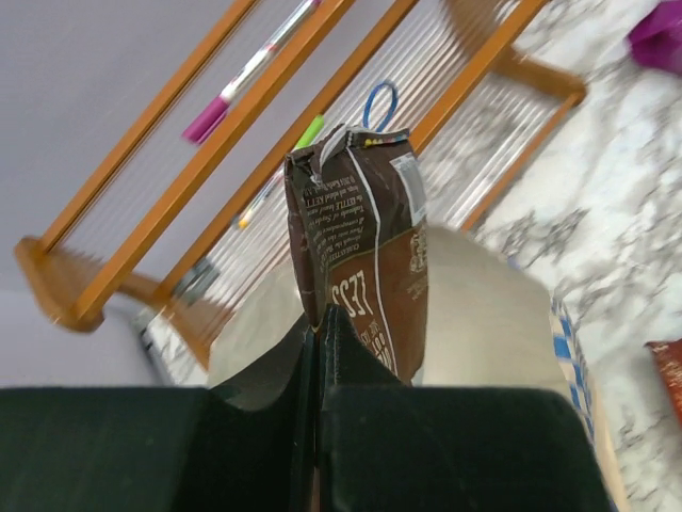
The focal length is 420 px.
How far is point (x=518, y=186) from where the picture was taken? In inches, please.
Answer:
about 19.7 inches
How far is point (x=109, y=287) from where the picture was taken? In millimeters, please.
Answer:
about 292 millimeters
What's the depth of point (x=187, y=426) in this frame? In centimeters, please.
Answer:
about 3.1 centimeters
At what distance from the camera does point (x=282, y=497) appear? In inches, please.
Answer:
about 2.4 inches
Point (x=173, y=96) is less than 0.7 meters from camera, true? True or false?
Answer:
true
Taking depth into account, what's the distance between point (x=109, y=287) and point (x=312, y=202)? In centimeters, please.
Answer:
about 22.0 centimeters
